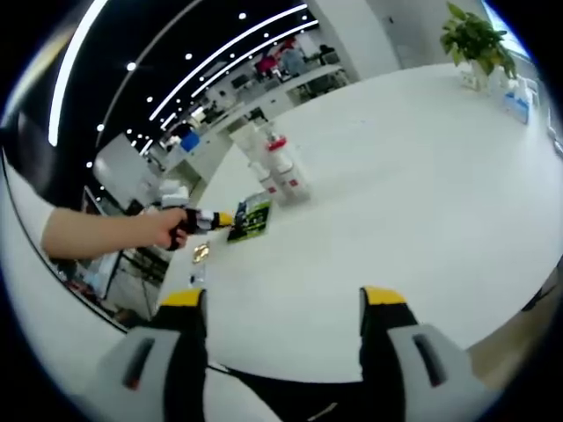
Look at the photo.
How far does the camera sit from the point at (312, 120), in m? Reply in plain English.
Seen from the camera, the point at (312, 120) lies at a depth of 0.692 m.
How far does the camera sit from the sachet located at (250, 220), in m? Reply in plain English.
Seen from the camera, the sachet located at (250, 220) lies at a depth of 0.439 m.
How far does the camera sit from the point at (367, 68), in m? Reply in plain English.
Seen from the camera, the point at (367, 68) lies at a depth of 1.745 m.
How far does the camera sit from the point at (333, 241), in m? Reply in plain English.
Seen from the camera, the point at (333, 241) lies at a depth of 0.280 m.
